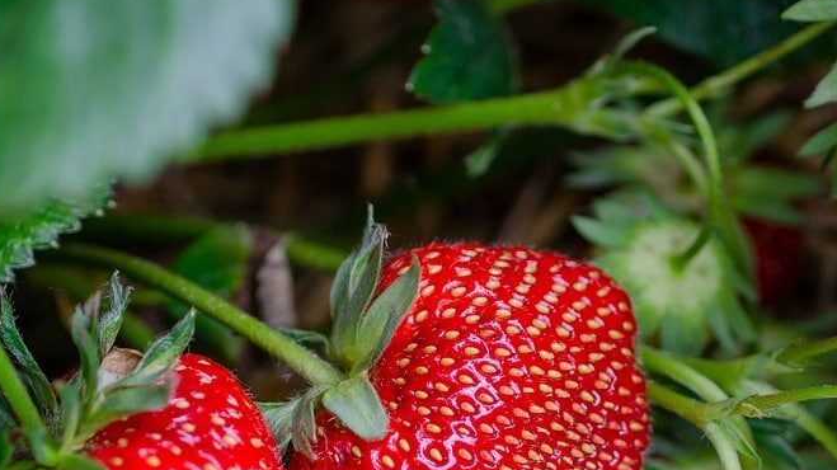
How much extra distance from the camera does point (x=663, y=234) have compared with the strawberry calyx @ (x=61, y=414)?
Close to 2.3 in.
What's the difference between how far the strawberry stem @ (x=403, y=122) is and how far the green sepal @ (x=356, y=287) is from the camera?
It's 1.9 in deeper.
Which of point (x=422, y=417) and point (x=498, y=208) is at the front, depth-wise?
Point (x=422, y=417) is nearer.
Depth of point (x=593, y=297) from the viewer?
Somewhere near 9.7 in.
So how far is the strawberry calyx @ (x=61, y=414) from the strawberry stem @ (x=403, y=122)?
approx 3.3 in
